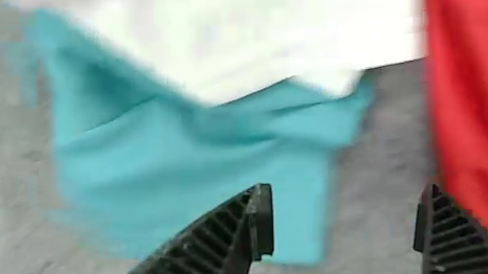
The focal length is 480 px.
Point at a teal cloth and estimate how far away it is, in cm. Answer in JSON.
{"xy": [148, 159], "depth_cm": 17.5}
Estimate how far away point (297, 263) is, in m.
0.207
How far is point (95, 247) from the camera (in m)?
0.205
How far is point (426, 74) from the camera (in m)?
0.205
